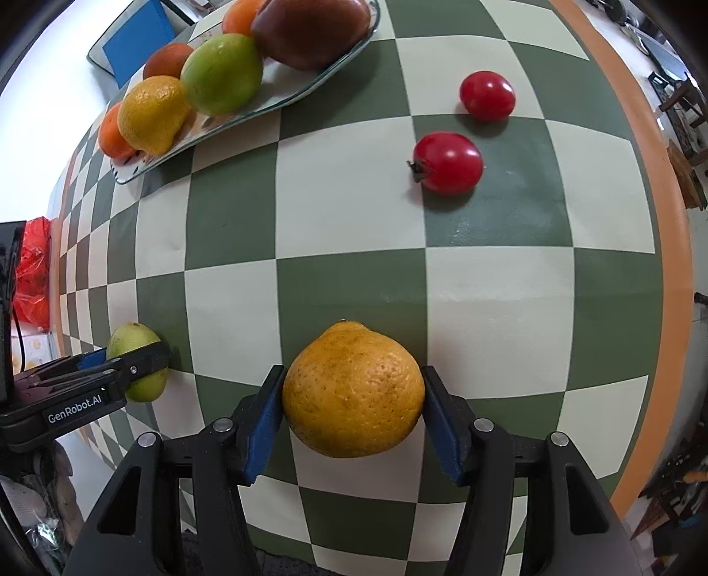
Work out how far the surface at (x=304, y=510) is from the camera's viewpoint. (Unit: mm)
157 mm.
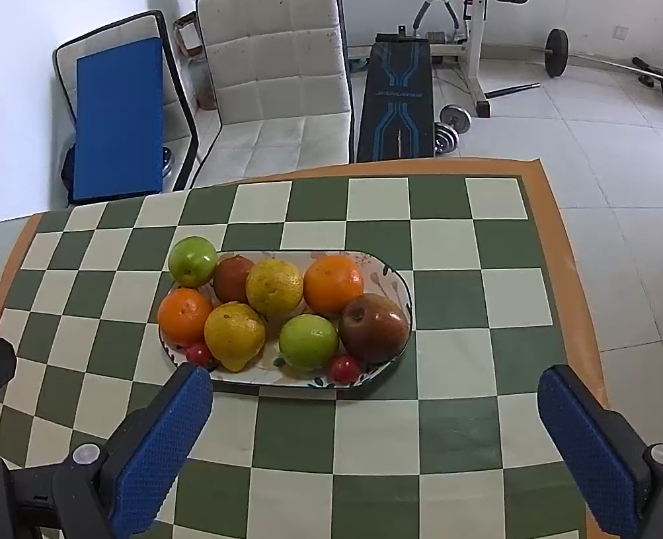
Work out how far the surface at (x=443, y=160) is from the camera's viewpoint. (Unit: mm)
555 mm.
